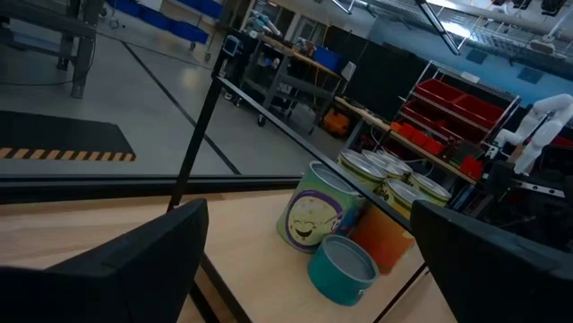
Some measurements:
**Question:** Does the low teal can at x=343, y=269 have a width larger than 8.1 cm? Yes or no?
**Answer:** No.

